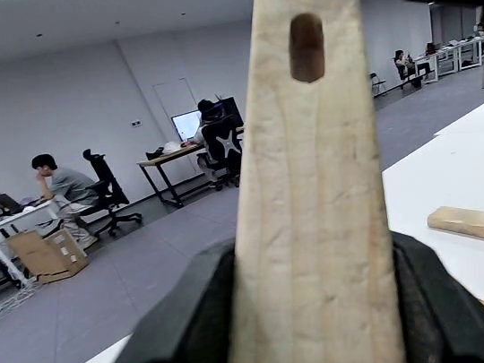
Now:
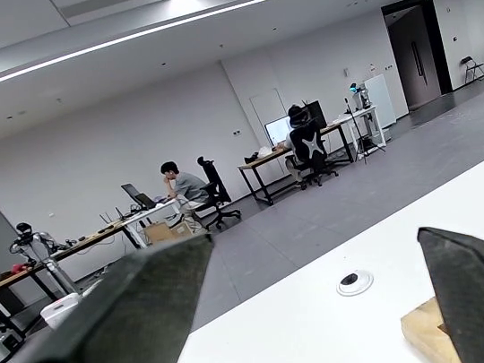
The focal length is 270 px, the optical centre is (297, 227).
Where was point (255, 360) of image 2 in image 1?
out of view
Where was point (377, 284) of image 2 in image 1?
hidden
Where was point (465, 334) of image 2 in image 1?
on the gripper
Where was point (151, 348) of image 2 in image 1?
on the gripper
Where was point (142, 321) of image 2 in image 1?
on the gripper
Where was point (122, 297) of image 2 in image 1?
on the gripper
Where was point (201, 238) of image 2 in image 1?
on the gripper
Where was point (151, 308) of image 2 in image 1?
on the gripper
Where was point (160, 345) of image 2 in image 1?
on the gripper
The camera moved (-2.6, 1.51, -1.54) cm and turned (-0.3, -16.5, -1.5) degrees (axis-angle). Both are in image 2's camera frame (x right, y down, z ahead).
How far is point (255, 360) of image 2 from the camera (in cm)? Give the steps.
Match in image 1: out of view, so can't triangulate
Estimated depth ≈ 35.8 cm
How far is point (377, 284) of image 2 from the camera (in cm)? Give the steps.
Match in image 1: hidden, so can't triangulate
Estimated depth ≈ 40.5 cm
